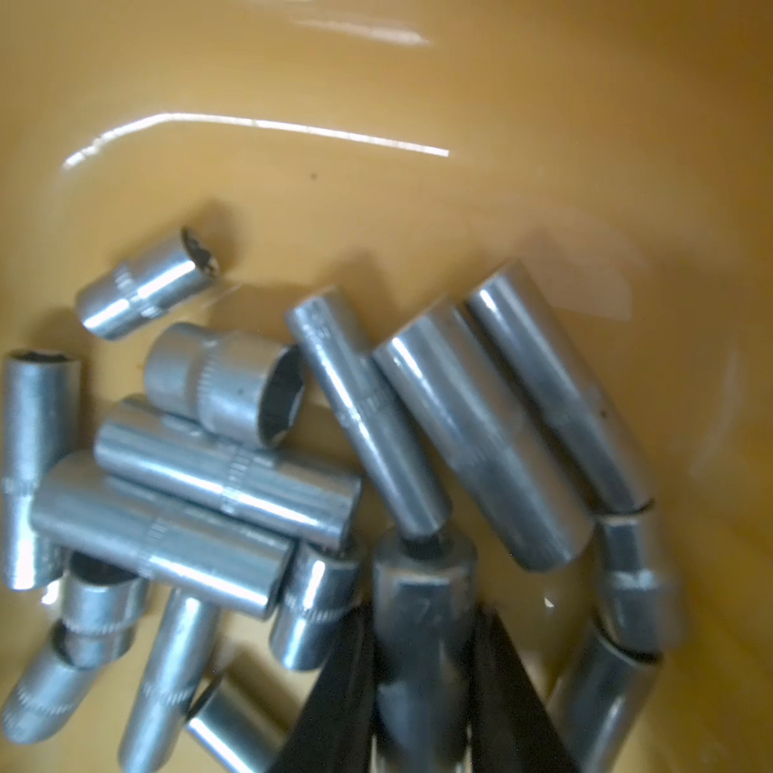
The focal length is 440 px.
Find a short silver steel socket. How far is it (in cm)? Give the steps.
Pixel: (160, 277)
Opposite edges: (84, 325), (206, 248)
Span in the image = sqrt((206 - 84)**2 + (325 - 248)**2) = 144 px
Real span ~ 2.5 cm
Distance from the camera = focal length * real span / span in the image = 440 * 2.5 / 144 = 7.6 cm
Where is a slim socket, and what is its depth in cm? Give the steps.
Pixel: (297, 497)
Opposite edges: (102, 426), (353, 517)
Span in the image = sqrt((353 - 102)**2 + (517 - 426)**2) = 267 px
Real span ~ 4.8 cm
Distance from the camera = focal length * real span / span in the image = 440 * 4.8 / 267 = 7.9 cm
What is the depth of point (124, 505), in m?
0.081
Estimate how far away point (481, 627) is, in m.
0.085
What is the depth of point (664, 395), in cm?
8.1
